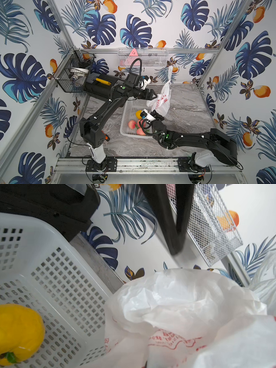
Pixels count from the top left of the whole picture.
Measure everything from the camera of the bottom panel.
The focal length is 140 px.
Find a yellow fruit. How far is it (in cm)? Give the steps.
Location: (2, 334)
Endpoints: (2, 304), (4, 365)
Size in pixels = sqrt((4 - 2)^2 + (365 - 304)^2) = 61 px
Actual size ≈ 7.6 cm
Distance from the camera = focal length * actual size / size in pixels = 140 * 7.6 / 61 = 17.4 cm
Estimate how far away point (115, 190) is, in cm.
48.5
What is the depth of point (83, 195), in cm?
30.1
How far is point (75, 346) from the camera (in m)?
0.29
